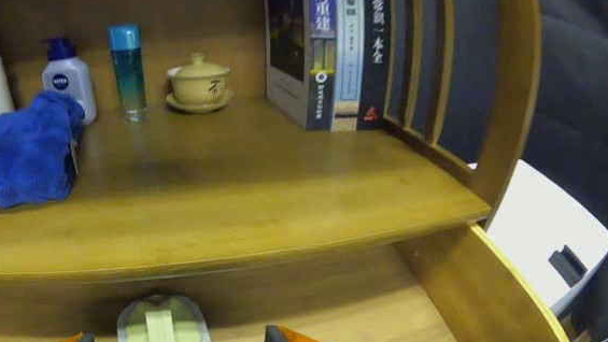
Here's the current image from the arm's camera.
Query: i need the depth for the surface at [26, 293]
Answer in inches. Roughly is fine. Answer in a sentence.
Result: The z-distance from the camera to the surface at [26, 293] is 11 in.
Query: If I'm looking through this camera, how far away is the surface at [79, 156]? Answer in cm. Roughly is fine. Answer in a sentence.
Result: The estimated depth of the surface at [79, 156] from the camera is 32 cm.
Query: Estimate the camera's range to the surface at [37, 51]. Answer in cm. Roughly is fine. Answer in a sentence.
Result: The distance between the lens and the surface at [37, 51] is 38 cm.
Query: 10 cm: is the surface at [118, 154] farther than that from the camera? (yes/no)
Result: yes
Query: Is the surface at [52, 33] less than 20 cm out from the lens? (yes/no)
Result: no
